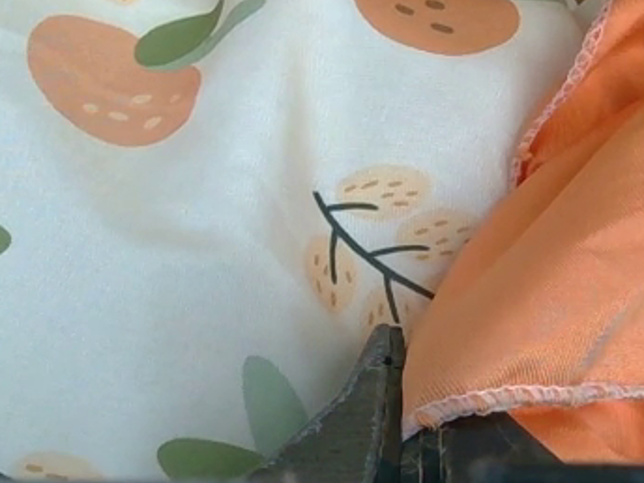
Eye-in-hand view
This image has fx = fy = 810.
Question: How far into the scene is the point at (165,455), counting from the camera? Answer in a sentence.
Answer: The depth of the point at (165,455) is 15.3 centimetres.

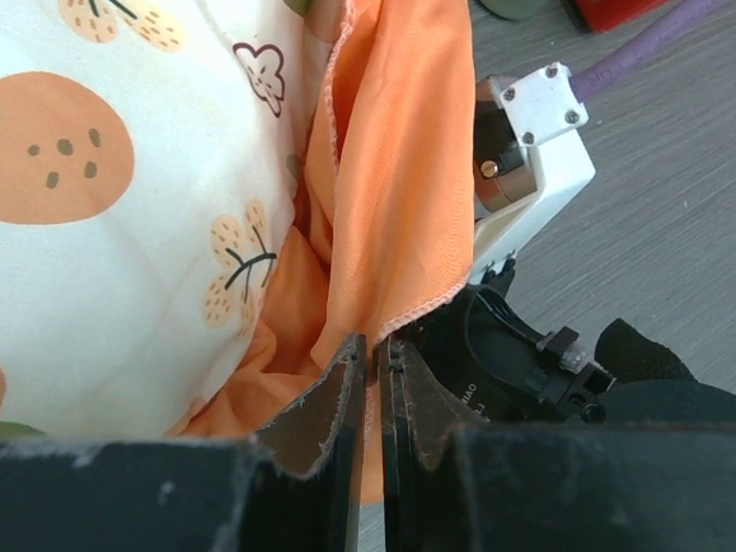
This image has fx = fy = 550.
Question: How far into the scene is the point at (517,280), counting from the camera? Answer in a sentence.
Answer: The depth of the point at (517,280) is 34.3 centimetres.

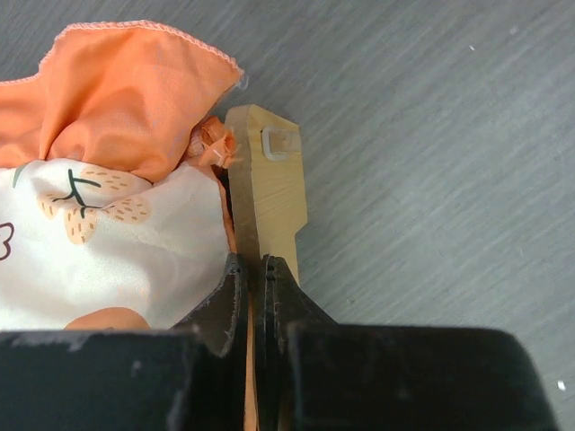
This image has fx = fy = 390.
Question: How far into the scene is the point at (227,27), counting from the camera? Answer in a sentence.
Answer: The depth of the point at (227,27) is 24.4 centimetres.

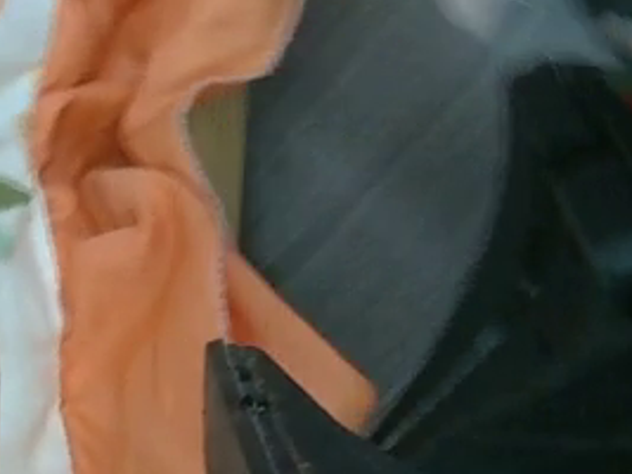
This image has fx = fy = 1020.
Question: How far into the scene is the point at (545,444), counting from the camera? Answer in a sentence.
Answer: The depth of the point at (545,444) is 24.2 centimetres.

